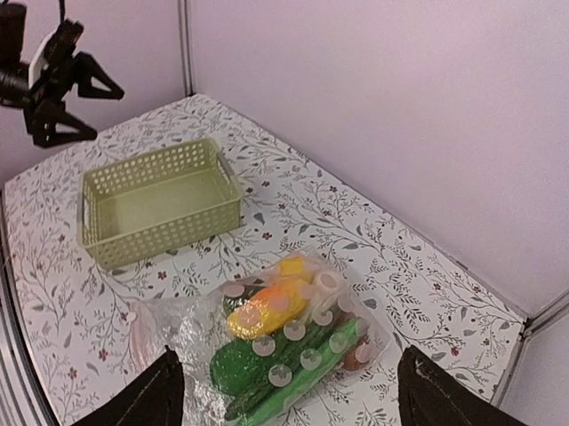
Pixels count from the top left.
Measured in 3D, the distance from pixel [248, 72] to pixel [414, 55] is 45.3 cm.
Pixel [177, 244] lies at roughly 50.5 cm from the camera.
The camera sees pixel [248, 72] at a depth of 73.6 cm.
